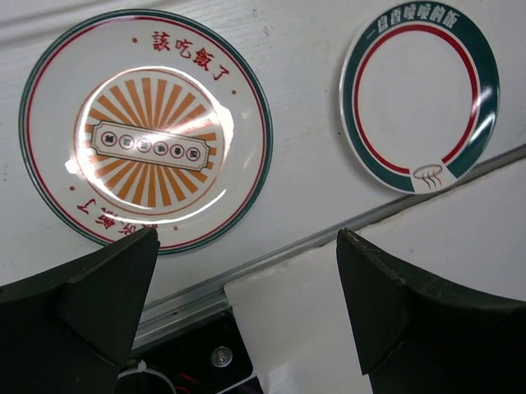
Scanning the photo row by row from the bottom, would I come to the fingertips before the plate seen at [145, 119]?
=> Yes.
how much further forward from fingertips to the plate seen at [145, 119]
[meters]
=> 0.123 m in the pointing direction.
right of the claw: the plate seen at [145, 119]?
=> no
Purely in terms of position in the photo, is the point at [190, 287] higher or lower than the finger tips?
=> The point at [190, 287] is lower in the photo.
